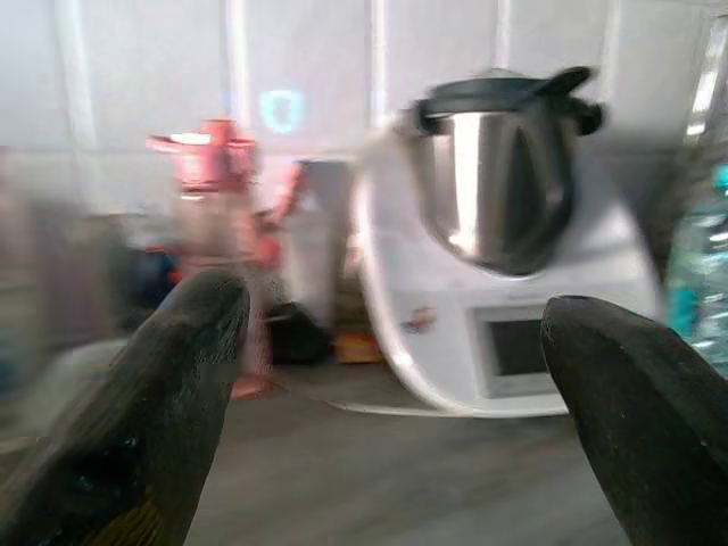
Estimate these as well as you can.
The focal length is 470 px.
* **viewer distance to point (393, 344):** 402 millimeters
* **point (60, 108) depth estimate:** 521 millimeters
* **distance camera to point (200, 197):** 408 millimeters
